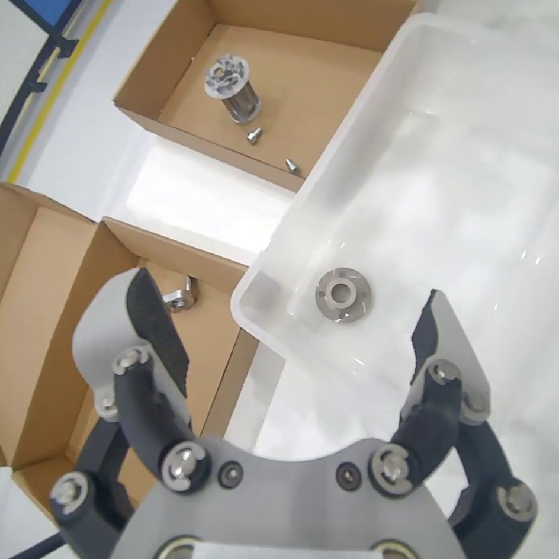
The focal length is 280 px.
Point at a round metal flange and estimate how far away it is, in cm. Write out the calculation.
Position in the image: (343, 294)
Edge pixels: (315, 295), (371, 295)
Size in the image = 371 − 315 = 56 px
Real size ≈ 5.4 cm
Depth = focal length × real size / size in the image = 280 × 5.4 / 56 = 27.0 cm
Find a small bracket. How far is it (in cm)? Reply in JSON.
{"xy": [179, 299], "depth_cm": 32.2}
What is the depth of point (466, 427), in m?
0.079
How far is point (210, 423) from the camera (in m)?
0.262
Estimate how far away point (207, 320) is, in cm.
32.4
